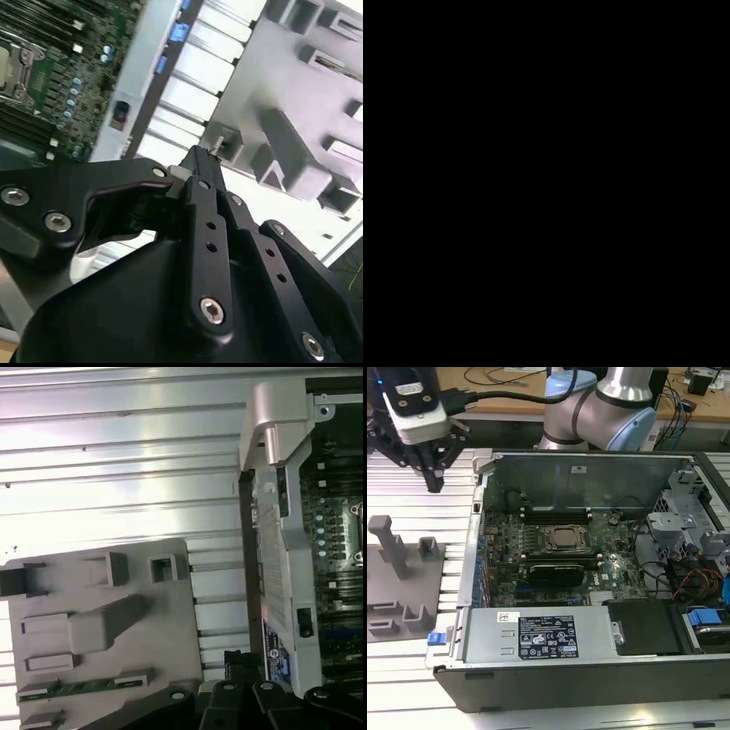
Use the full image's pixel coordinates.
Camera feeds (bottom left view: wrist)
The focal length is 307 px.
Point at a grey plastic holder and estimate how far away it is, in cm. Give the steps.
Position in the image: (156, 629)
Edges: (12, 650), (195, 626)
Size in pixels = √((195 - 12)² + (650 - 626)²) = 185 px
Physical size ≈ 21.8 cm
Distance = focal length · physical size / size in pixels = 307 · 21.8 / 185 = 36.2 cm
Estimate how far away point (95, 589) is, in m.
0.361
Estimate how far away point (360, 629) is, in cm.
35.6
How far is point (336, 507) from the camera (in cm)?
36.0
